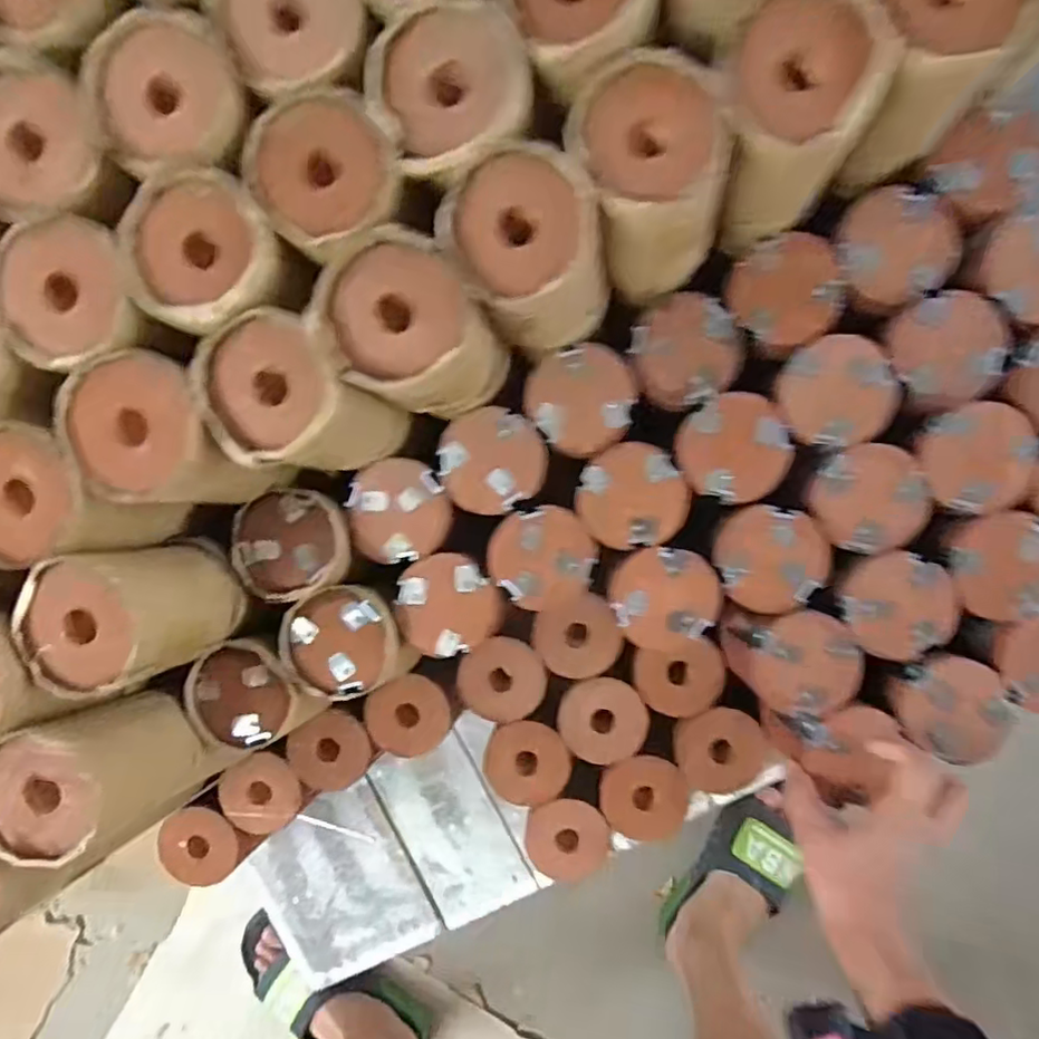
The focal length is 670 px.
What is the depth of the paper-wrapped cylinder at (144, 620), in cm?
46.1
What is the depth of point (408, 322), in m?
0.390
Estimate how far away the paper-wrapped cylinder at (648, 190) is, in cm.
42.2
